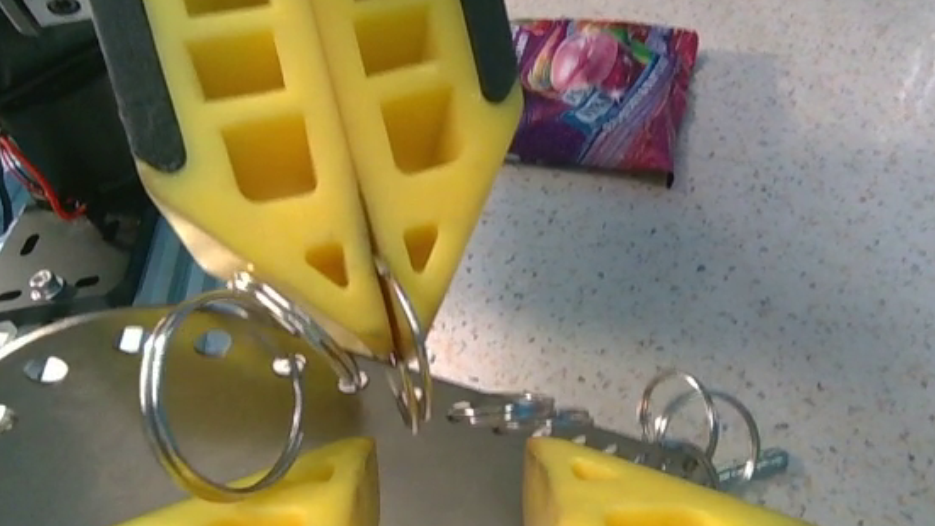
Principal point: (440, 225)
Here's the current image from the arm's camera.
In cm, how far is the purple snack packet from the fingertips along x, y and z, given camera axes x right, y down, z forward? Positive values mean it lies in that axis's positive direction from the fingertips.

7.8, -10.1, 23.8

